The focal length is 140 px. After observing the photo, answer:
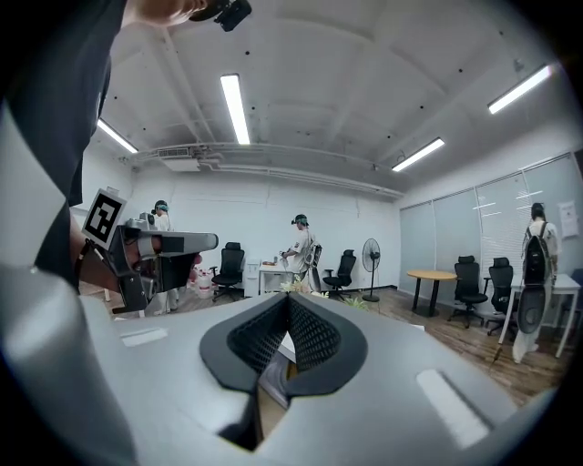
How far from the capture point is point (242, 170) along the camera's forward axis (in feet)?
9.62

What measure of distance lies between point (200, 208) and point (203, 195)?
37.9 cm

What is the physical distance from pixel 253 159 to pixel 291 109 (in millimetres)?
1640

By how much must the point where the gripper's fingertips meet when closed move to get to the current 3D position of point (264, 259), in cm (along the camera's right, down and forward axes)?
(-62.4, 67.3, 309.6)

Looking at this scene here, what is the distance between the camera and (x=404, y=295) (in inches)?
114.15

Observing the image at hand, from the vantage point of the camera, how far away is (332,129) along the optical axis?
2.67 m

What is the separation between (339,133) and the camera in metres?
2.80

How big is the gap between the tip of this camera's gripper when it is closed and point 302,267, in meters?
2.16

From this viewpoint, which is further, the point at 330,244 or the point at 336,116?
the point at 330,244

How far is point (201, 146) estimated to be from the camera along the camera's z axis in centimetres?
255.2

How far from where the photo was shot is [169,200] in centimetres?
310.0

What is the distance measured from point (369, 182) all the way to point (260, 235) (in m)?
3.54

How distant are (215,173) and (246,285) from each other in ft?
9.95

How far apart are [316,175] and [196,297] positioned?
3.73m

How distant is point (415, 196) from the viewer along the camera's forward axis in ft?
9.99

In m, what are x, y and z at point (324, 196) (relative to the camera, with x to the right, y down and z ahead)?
(0.919, -0.913, 3.647)

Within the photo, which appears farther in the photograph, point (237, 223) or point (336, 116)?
point (237, 223)

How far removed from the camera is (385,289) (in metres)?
3.45

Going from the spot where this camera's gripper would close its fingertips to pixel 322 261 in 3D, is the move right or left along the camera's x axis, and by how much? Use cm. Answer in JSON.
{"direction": "right", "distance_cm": 81.3}

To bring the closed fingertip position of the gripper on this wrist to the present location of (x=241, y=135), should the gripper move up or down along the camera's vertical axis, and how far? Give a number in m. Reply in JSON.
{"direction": "up", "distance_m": 1.594}

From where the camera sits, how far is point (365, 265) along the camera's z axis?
3040 millimetres

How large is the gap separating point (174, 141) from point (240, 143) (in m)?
2.48

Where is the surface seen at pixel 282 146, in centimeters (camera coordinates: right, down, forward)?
(-16.2, -161.9, 246.1)

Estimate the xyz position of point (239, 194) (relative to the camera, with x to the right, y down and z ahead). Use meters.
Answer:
(-1.337, -0.906, 3.360)

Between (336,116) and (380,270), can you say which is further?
(380,270)
